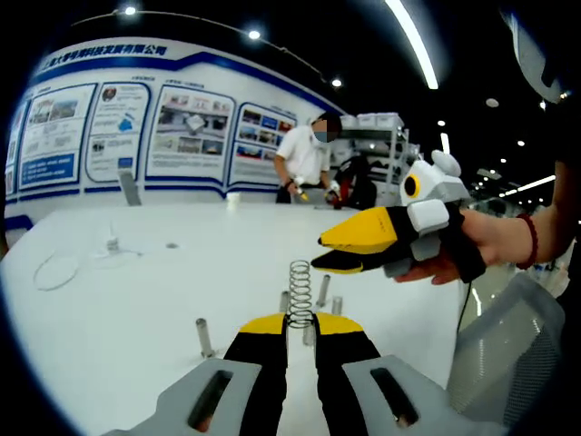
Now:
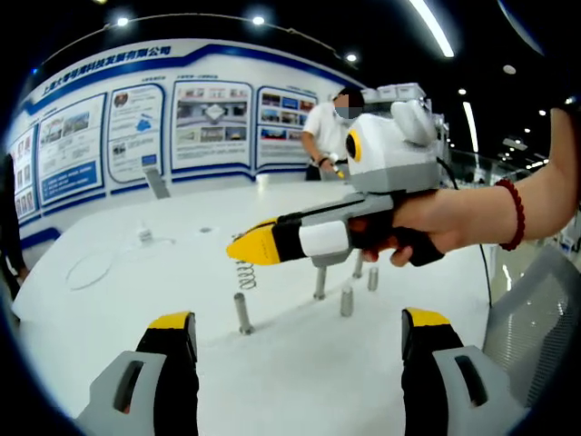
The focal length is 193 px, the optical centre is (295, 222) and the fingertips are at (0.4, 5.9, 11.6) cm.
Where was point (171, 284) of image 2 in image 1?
[134, 301]
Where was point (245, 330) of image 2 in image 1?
[207, 354]
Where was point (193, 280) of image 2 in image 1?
[156, 299]
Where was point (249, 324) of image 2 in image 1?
[210, 349]
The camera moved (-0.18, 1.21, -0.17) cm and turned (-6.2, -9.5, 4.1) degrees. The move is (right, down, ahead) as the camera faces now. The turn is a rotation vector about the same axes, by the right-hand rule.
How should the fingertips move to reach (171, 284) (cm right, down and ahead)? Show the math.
In image 1: (134, 301)
Lens distortion: too large to triangulate
Depth by eye ~ 26.0 cm
Right of the camera ~ -20.6 cm
Down from the camera ~ 10.3 cm
From the fingertips = (right, down, depth) - fingertips = (-20.6, 10.3, 26.0) - (0.4, 5.9, 11.6) = (-21.0, 4.4, 14.4) cm
Is that point where the fingertips would close? no
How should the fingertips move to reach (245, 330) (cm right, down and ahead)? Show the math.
In image 1: (207, 354)
Lens distortion: too large to triangulate
Depth by eye ~ 19.1 cm
Right of the camera ~ -5.7 cm
Down from the camera ~ 12.3 cm
From the fingertips = (right, down, depth) - fingertips = (-5.7, 12.3, 19.1) - (0.4, 5.9, 11.6) = (-6.1, 6.4, 7.5) cm
Is that point where the fingertips would close? no
